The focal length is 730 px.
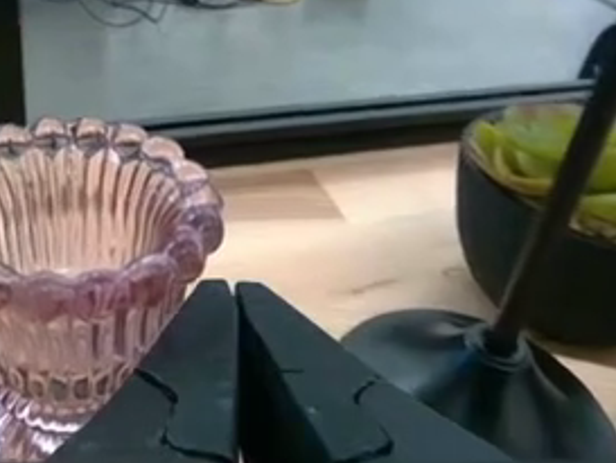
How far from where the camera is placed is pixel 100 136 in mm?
131

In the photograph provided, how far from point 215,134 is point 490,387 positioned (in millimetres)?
208

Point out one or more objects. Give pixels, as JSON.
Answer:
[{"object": "pink glass cup", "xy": [64, 281]}]

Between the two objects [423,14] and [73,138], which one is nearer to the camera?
[73,138]

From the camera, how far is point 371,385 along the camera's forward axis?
3.01 inches

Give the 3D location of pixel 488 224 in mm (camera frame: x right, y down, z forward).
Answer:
(61, -3, 273)

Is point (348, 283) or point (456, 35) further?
point (456, 35)

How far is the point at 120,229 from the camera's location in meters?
0.132

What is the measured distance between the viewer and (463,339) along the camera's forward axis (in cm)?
17.9

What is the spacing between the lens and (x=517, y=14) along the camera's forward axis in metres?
3.183

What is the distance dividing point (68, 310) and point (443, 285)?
228 millimetres

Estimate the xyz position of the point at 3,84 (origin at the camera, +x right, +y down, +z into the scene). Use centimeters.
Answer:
(-8.2, -3.9, 18.5)

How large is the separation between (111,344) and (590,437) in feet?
0.396

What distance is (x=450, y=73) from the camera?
260.0cm

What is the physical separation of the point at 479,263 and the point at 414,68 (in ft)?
7.856

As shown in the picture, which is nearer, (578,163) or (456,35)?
(578,163)

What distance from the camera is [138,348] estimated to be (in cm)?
10.7

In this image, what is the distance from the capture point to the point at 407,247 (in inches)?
12.86
